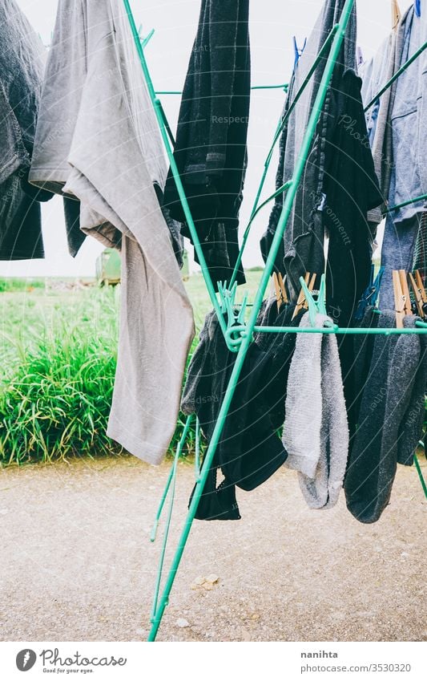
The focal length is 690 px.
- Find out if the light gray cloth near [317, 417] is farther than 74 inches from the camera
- No
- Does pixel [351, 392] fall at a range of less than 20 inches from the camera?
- No
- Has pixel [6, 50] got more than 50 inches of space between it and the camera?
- No
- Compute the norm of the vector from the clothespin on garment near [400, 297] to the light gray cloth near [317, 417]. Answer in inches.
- approx 7.4 inches
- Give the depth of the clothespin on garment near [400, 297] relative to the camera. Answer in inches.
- Around 34.3 inches.
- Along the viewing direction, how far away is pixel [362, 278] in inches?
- Pixel [362, 278] sits about 36.2 inches away.
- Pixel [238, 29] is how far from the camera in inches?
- About 31.6 inches.
